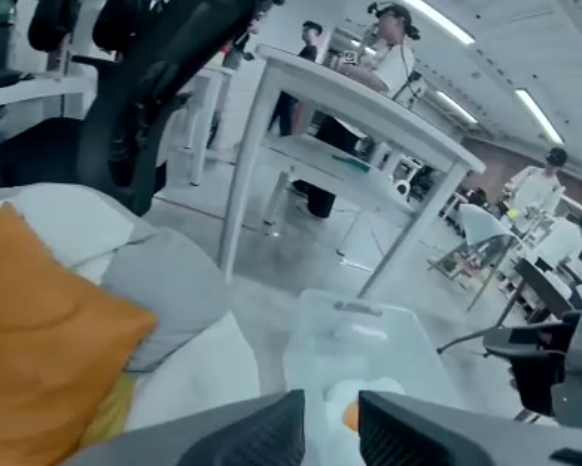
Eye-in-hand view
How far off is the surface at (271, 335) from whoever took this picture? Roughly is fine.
77 cm or so.
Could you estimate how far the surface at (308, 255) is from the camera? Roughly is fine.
Roughly 131 cm.
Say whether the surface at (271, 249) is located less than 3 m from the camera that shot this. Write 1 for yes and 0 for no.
1
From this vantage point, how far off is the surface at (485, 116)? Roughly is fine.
About 388 cm.
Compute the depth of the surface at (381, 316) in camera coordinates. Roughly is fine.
Close to 67 cm.
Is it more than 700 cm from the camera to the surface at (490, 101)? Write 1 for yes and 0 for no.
0
